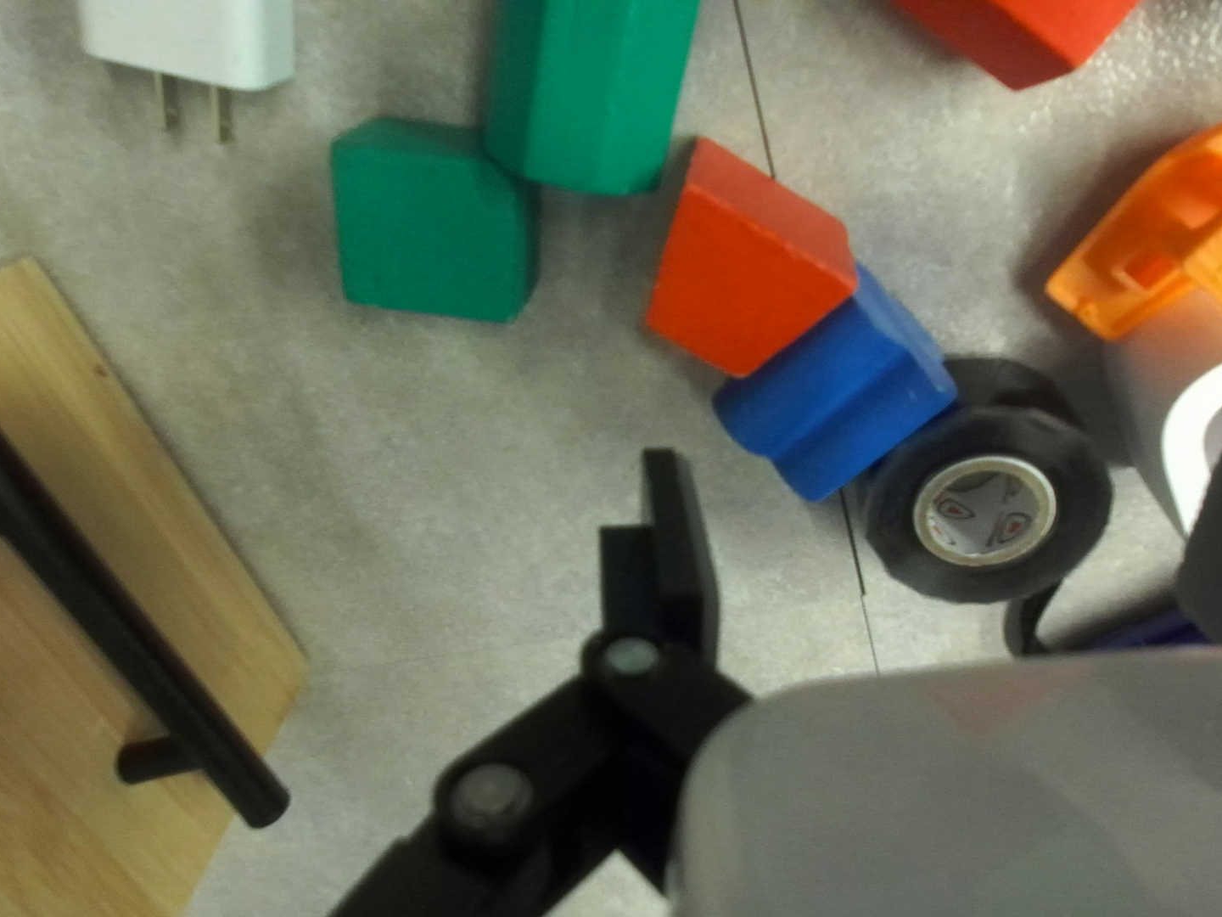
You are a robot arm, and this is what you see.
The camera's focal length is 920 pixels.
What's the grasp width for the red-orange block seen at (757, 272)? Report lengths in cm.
3.5 cm
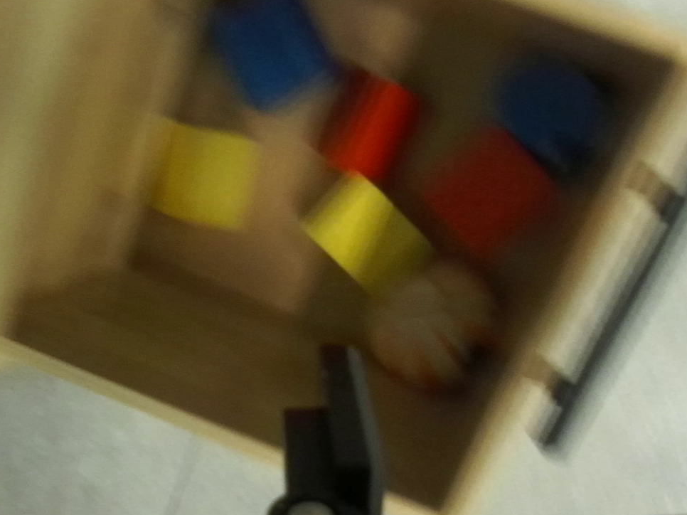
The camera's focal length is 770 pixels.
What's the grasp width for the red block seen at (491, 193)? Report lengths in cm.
4.3 cm
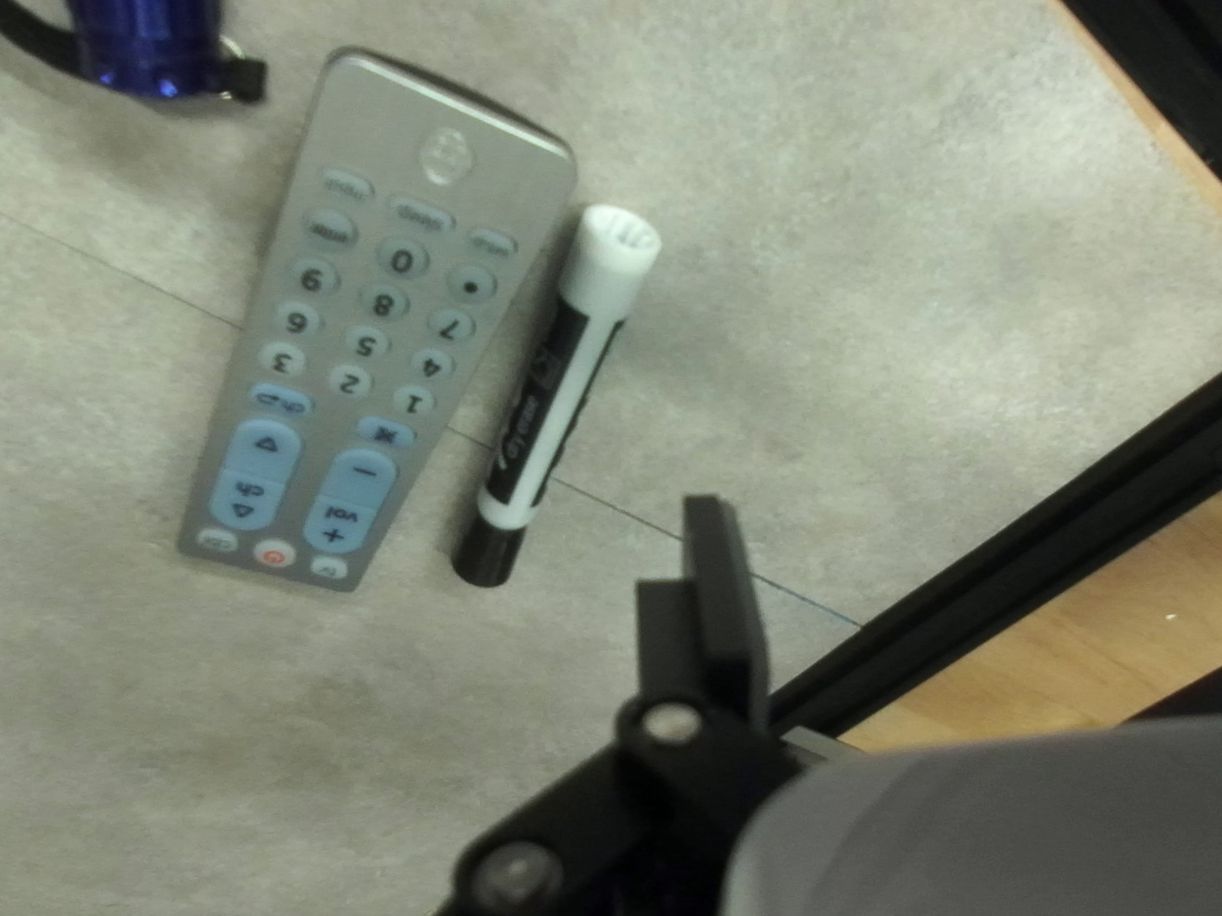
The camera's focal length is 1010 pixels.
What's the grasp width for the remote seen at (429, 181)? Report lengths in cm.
4.7 cm
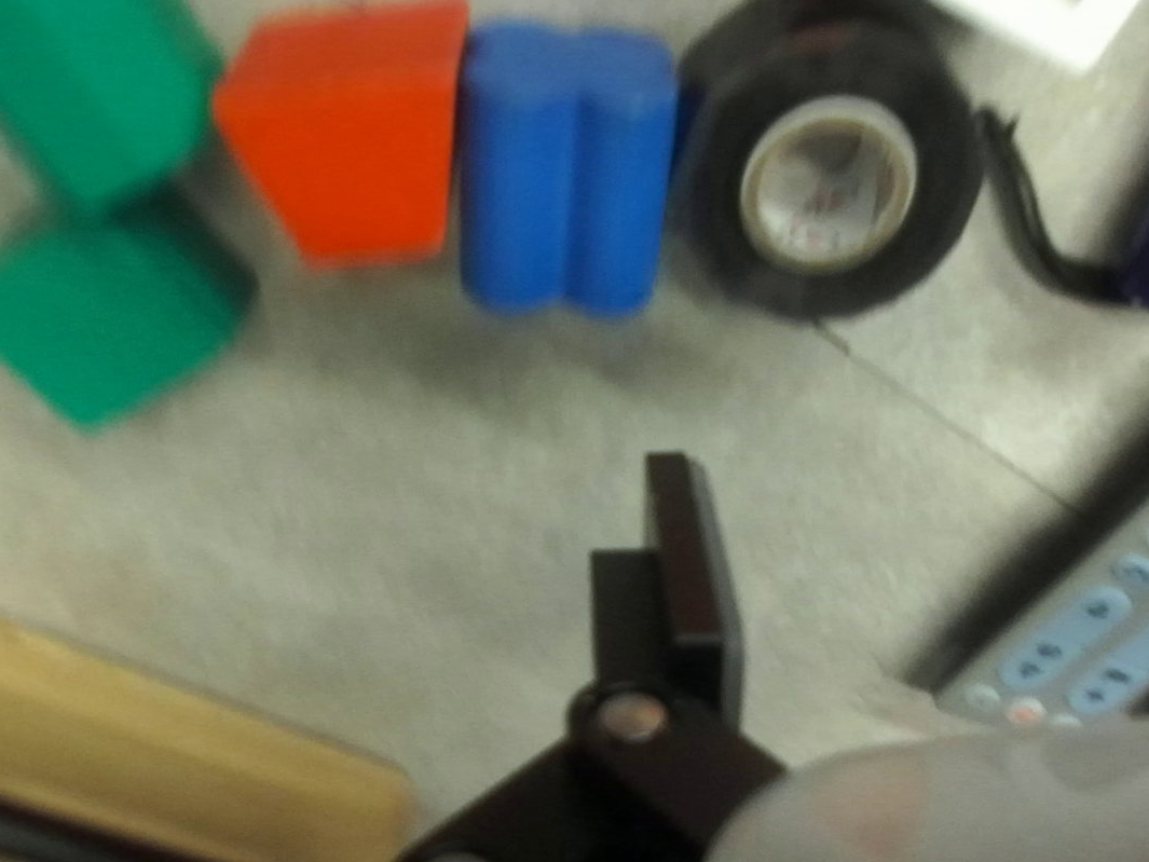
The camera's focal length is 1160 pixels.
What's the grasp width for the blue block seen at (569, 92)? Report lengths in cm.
3.6 cm
